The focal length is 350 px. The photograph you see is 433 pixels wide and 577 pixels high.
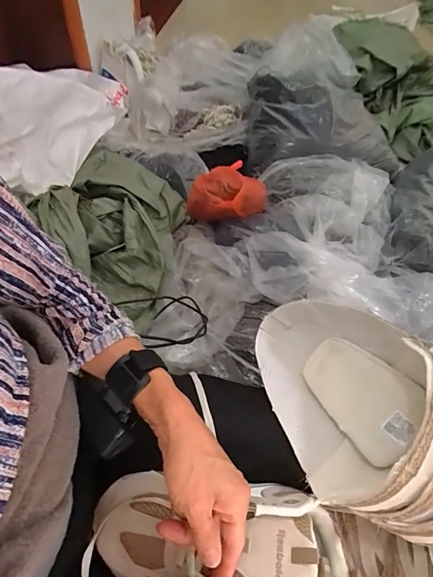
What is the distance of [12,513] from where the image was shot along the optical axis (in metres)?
0.248

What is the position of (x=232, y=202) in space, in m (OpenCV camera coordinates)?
(0.037, -0.195, 0.805)

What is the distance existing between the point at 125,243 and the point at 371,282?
51.4cm

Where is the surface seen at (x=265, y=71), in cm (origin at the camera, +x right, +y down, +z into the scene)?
(15.9, -70.1, 114.3)

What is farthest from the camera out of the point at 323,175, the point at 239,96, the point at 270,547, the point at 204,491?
the point at 239,96

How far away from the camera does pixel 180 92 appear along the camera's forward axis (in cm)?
124.1

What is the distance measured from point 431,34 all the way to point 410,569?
279.6 centimetres

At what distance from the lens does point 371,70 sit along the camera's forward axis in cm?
131.3

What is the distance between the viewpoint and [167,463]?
28.6 cm

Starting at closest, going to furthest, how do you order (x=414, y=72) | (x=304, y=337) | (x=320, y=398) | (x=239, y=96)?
(x=320, y=398) → (x=304, y=337) → (x=239, y=96) → (x=414, y=72)

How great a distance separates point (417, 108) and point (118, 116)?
1.222 meters

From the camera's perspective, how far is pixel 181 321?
75.1 centimetres

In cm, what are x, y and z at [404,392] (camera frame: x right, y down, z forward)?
(19.3, 10.7, 36.4)

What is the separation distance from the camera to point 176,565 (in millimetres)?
316

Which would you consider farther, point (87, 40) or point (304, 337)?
point (87, 40)

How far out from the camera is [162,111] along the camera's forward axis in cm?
125.3

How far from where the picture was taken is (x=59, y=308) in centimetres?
34.0

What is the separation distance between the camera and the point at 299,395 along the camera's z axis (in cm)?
40.6

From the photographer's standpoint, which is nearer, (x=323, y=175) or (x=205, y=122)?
(x=323, y=175)

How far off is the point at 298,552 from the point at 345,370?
0.179m

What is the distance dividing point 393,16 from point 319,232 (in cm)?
157.7

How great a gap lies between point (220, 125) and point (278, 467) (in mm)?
1149

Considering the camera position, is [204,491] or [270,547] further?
[270,547]
